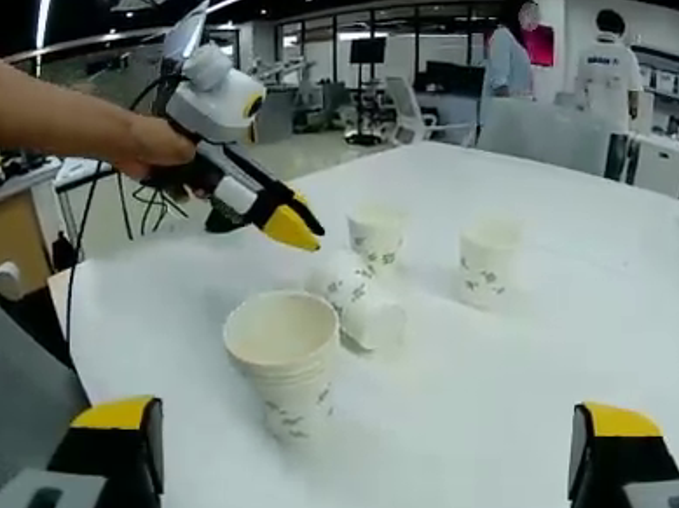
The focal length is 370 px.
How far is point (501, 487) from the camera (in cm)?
19.9
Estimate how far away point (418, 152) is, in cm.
114.4
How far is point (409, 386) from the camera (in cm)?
30.0
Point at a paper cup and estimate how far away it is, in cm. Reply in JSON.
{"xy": [372, 316], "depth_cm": 32.2}
